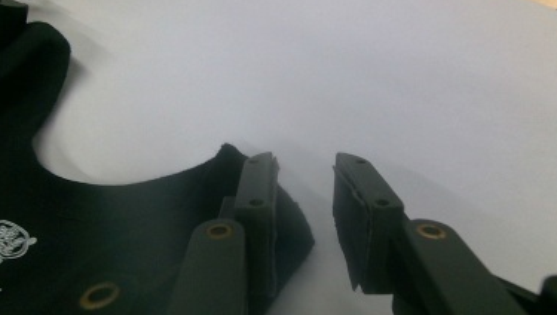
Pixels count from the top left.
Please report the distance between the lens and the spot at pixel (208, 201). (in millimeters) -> Relative to the camera, the spot at pixel (208, 201) sits at a depth of 111 millimeters.
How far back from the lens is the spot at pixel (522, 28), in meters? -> The camera is separated from the spot at pixel (522, 28) by 0.167 meters.
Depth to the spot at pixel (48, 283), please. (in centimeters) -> The range from the camera to the spot at pixel (48, 283) is 9.4 centimeters.
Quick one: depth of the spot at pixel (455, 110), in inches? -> From where the picture was taken, the spot at pixel (455, 110) is about 5.7 inches away.
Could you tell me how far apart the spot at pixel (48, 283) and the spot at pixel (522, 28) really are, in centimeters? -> The spot at pixel (48, 283) and the spot at pixel (522, 28) sit about 23.1 centimeters from each other.
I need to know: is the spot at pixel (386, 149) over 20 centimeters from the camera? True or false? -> false
